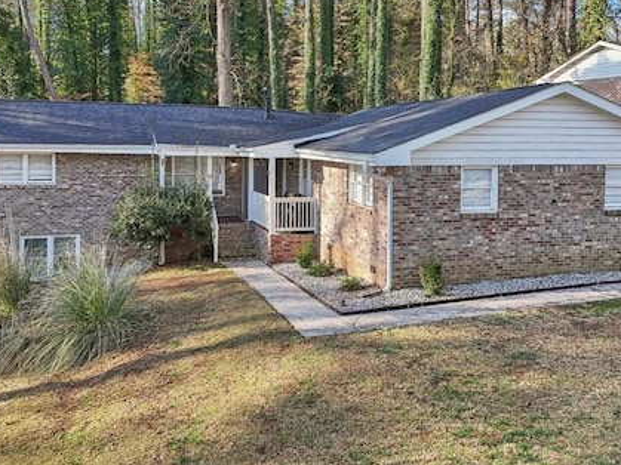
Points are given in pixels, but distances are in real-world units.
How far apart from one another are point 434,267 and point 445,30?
2523 cm

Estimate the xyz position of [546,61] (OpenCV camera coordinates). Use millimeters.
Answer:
(11700, -8503, 32431)

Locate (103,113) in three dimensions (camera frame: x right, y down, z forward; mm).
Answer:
(-5819, -3350, 18402)

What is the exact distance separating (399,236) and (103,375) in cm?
500

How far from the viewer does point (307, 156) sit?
13.7 meters

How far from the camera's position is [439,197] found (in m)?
10.8

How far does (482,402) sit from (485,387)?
372 mm

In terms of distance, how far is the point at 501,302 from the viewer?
397 inches

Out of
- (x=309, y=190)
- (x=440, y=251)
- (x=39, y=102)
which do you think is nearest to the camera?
(x=440, y=251)

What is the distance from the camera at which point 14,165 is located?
1524 centimetres

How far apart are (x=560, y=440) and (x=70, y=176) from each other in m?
13.0

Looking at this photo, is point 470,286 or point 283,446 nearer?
point 283,446

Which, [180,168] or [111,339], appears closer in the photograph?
[111,339]

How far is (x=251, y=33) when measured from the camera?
34934 millimetres

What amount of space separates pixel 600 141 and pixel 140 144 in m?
10.2

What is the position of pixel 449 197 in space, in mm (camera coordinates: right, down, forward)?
(2315, -581, 10911)

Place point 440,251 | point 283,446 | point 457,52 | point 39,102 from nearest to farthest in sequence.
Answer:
point 283,446
point 440,251
point 39,102
point 457,52

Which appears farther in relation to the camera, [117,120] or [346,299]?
[117,120]

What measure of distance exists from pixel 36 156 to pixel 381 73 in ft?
54.4

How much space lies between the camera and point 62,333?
9.26 metres

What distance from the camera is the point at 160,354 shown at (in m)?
8.93

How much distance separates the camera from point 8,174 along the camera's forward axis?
49.9 ft

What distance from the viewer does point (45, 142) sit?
15.1 metres
